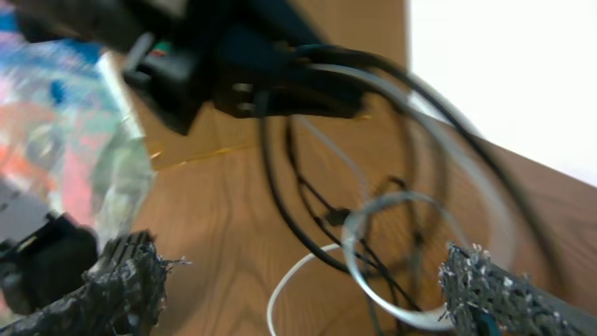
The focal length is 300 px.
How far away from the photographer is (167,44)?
4.93 inches

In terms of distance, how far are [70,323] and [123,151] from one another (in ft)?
2.989

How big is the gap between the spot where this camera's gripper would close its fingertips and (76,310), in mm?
56

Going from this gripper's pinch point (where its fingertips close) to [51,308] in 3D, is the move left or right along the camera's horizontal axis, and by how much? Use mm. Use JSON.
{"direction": "left", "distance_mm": 54}

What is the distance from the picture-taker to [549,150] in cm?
53.3

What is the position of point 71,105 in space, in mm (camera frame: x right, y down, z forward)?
(-589, -158, 787)

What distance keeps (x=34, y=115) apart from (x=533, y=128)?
1.139 meters

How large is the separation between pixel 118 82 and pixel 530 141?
95.1 cm

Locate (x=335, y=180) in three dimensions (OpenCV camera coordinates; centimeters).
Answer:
(8.3, 3.0, 63.9)

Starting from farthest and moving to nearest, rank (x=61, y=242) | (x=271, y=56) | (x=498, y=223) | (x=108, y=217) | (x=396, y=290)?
(x=108, y=217) → (x=498, y=223) → (x=396, y=290) → (x=61, y=242) → (x=271, y=56)

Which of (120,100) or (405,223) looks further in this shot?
(120,100)

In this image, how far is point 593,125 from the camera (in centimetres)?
45.6

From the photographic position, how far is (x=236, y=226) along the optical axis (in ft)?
1.828

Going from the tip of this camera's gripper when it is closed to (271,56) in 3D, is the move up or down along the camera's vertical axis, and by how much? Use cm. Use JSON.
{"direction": "up", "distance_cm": 8.3}

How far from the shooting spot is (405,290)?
1.216 ft

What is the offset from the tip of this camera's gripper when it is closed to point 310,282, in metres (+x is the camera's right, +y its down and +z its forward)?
(0.020, 0.122, 0.315)

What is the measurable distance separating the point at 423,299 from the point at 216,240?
0.339 m

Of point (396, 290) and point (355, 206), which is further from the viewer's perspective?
point (355, 206)

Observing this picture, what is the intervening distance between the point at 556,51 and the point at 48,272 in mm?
755

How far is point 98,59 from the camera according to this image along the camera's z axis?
0.761 metres

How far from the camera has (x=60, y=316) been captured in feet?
0.212

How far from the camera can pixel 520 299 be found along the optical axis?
0.216ft

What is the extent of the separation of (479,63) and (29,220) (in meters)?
0.802

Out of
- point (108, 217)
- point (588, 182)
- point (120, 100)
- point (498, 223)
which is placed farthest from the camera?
point (108, 217)

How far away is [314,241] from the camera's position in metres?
0.482

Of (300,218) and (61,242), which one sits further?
(300,218)

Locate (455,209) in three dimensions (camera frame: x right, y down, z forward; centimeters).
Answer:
(25.9, 7.0, 48.7)
